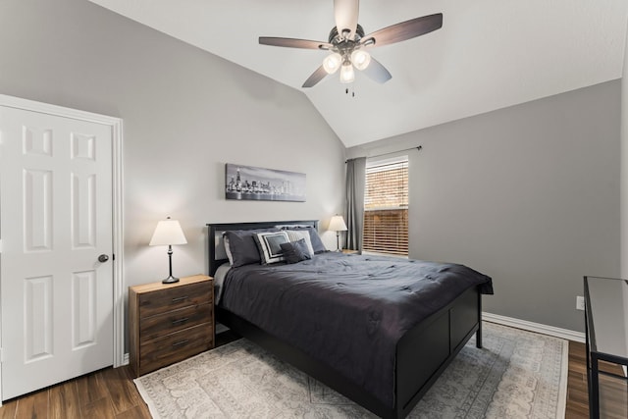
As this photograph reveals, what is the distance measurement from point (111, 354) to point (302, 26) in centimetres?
362

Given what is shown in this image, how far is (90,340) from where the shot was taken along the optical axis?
7.51 feet

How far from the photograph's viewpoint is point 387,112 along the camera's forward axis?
4.03 metres

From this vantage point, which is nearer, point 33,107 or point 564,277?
point 33,107

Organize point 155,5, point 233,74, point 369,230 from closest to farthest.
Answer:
point 155,5 → point 233,74 → point 369,230

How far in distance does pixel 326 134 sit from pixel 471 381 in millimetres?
3841

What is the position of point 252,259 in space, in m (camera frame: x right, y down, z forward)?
(-0.68, 0.56, 2.95)

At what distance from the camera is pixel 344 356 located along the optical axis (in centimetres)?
164

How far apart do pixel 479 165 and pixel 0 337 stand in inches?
193

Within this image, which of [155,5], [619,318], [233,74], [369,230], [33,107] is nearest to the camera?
[619,318]

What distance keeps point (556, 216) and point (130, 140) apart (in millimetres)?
4506

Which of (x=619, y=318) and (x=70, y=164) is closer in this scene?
(x=619, y=318)

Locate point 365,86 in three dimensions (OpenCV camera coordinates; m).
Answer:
(0.73, -1.75, 3.78)

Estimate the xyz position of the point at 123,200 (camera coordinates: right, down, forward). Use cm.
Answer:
(-178, -8, 248)

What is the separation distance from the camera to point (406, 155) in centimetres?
420

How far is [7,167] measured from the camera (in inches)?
76.5

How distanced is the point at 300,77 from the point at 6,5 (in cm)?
279

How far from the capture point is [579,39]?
246cm

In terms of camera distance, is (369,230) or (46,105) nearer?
(46,105)

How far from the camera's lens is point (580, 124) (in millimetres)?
2799

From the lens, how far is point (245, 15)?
260cm

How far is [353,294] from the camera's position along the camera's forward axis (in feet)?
5.87

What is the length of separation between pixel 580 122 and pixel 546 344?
234 cm
